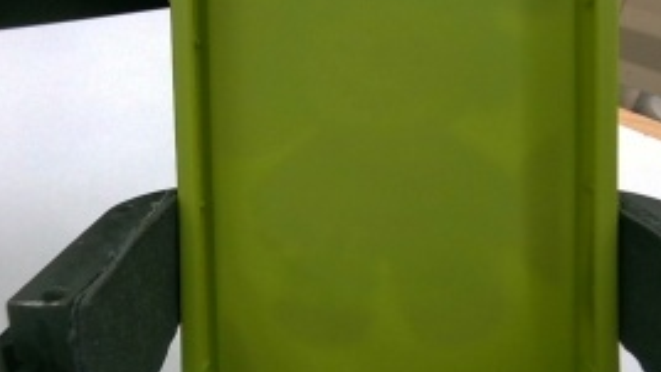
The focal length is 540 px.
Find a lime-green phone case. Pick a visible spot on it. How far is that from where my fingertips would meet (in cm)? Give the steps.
Where the fingertips would meet: at (386, 227), depth ≈ 11.2 cm
Lime-green phone case: at (393, 16), depth ≈ 9.4 cm
Ahead = object depth - fingertip depth = 9.4 - 11.2 = -1.8 cm
Right of the fingertips ≈ 0.0 cm
Down from the fingertips ≈ -3.9 cm
Total distance = sqrt(ahead^2 + right^2 + down^2) = sqrt((-1.8)^2 + 0.0^2 + (-3.9)^2) = 4.3 cm
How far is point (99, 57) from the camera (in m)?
0.393
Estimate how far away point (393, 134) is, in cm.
9.5
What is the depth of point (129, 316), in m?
0.072
